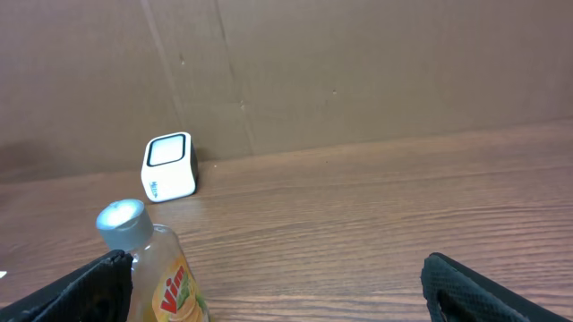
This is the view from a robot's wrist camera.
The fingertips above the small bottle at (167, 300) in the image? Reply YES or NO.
YES.
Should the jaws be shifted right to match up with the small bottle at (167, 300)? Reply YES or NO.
NO
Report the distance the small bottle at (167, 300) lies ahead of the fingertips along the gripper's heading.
76 mm or so.
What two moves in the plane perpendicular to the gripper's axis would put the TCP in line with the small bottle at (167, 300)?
You'd move 85 mm to the left and 111 mm down.
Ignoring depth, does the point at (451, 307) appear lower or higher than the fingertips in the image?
The point at (451, 307) is lower in the image.
